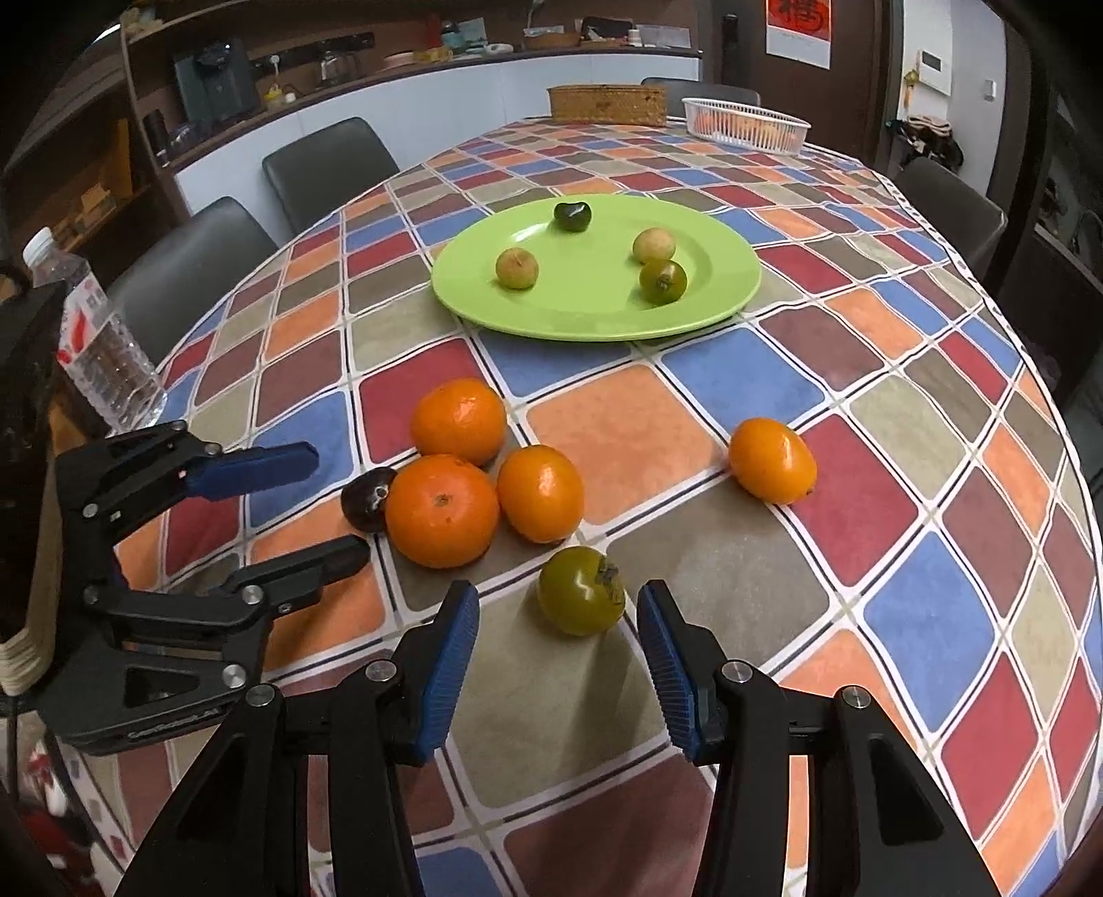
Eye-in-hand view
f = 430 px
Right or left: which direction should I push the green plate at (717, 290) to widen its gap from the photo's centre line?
right

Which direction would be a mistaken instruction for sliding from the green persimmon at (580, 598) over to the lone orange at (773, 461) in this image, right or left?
left

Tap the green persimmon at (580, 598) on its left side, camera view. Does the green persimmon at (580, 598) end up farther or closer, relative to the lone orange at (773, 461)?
closer

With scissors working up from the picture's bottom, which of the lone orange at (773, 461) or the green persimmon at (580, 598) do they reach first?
the green persimmon

